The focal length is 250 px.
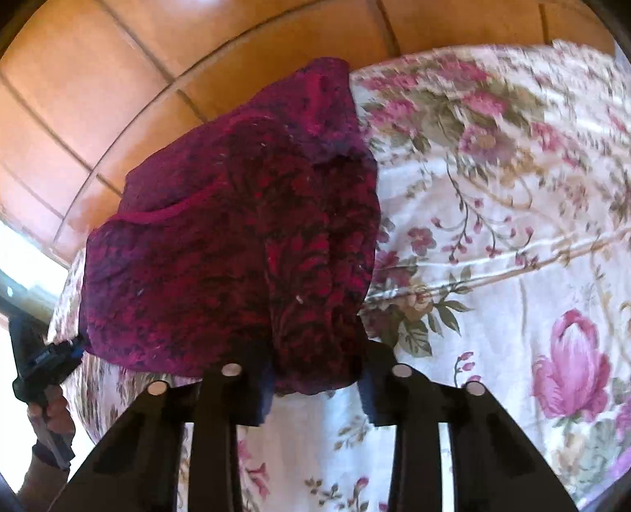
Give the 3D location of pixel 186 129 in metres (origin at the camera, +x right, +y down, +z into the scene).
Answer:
(-0.281, -0.280, 0.446)

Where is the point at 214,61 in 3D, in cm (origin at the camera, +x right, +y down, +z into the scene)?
(-18.3, -35.9, 32.8)

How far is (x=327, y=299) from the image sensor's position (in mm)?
102

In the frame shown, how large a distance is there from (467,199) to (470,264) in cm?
5.1

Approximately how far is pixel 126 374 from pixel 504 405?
1.072 ft

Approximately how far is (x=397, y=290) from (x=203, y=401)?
0.370 feet

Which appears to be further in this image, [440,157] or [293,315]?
[440,157]

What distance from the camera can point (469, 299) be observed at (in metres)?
0.116

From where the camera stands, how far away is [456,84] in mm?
215

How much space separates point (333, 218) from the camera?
0.151m

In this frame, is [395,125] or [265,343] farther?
[395,125]

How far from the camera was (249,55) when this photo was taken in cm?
32.9

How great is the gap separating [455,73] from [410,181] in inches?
8.76

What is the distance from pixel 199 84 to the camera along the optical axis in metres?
0.363

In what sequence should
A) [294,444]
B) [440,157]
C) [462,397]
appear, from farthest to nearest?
[440,157] → [294,444] → [462,397]

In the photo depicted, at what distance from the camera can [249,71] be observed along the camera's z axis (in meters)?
0.358

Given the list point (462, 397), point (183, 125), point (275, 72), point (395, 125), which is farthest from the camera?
point (183, 125)

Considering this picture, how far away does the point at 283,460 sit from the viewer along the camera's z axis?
0.109 meters

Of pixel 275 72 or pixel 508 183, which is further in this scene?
pixel 275 72

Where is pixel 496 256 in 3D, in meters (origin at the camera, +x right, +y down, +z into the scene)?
(0.107, 0.000, 0.120)

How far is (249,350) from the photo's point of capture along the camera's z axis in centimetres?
8.6

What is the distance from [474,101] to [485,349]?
252 millimetres

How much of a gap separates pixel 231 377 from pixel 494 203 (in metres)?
0.180
